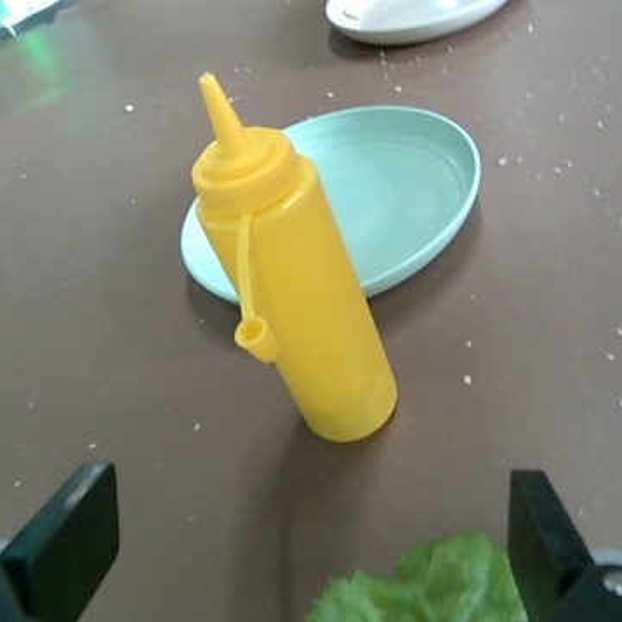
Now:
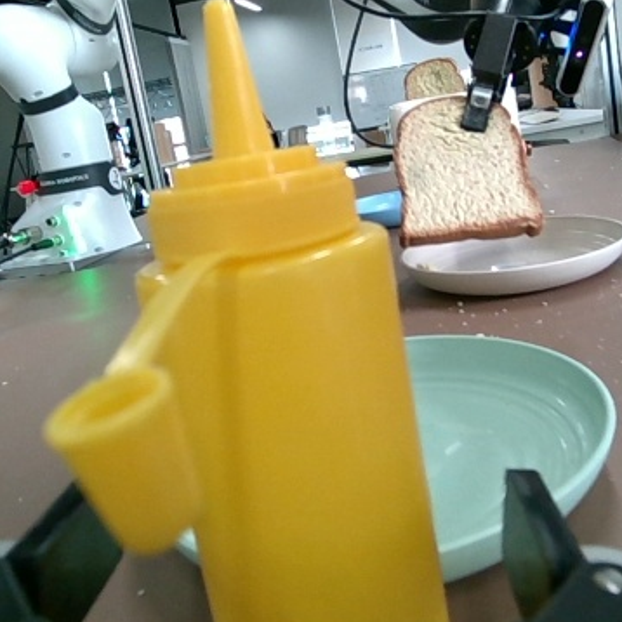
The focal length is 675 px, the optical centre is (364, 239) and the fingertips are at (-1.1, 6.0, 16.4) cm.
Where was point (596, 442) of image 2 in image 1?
[469, 187]
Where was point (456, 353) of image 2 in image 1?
[378, 120]
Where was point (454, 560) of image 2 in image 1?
[379, 283]
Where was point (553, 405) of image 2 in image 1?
[444, 157]
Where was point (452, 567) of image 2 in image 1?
[379, 287]
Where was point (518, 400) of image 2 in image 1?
[422, 153]
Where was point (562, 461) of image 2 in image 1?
[448, 201]
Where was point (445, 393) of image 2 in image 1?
[372, 151]
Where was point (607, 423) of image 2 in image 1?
[475, 173]
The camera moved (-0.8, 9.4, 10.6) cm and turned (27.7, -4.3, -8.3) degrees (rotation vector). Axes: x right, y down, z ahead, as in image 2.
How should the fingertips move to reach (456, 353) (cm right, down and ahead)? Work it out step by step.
Match in image 1: (378, 120)
Lens distortion: small
Without the rotation = (378, 120) rotated by (-27.7, 4.3, 8.3) degrees = (424, 461)
Disparity in y = 461 − 353 = 108 px
Pixels from centre = 461 − 239 = 222 px
Depth = (focal length × move down − pixels from centre × move ahead) ÷ disparity = (675 × 9.4 − 222 × 10.6) ÷ 108 = (6345 − 2353.2) ÷ 108 = 3991.8 ÷ 108 = 37.0 cm
Right of the camera = (x − centre x) × depth ÷ focal length = (456 − 364) × 37.0 ÷ 675 = 5.0 cm
Down from the camera = (y − centre y) × depth ÷ focal length = (353 − 239) × 37.0 ÷ 675 = 6.2 cm
From the fingertips = (right, down, depth) − fingertips = (5.0, 6.2, 37.0) − (-1.1, 6.0, 16.4) = (6.1, 0.2, 20.6) cm
If I closed now, would that point be between the fingertips? no
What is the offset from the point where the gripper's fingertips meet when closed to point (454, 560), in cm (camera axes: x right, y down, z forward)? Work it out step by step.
Match in image 1: (379, 283)
Lens distortion: small
Without the rotation = (379, 283) rotated by (-27.7, 4.3, 8.3) degrees = (403, 658)
Disparity in y = 658 − 560 = 98 px
Pixels from centre = 658 − 239 = 419 px
Depth = (focal length × move down − pixels from centre × move ahead) ÷ disparity = (675 × 9.4 − 419 × 10.6) ÷ 98 = (6345 − 4441.4) ÷ 98 = 1903.6 ÷ 98 = 19.4 cm
Right of the camera = (x − centre x) × depth ÷ focal length = (454 − 364) × 19.4 ÷ 675 = 2.6 cm
Down from the camera = (y − centre y) × depth ÷ focal length = (560 − 239) × 19.4 ÷ 675 = 9.2 cm
From the fingertips = (right, down, depth) − fingertips = (2.6, 9.2, 19.4) − (-1.1, 6.0, 16.4) = (3.7, 3.2, 3.0) cm
If I closed now, would that point be between the fingertips? no
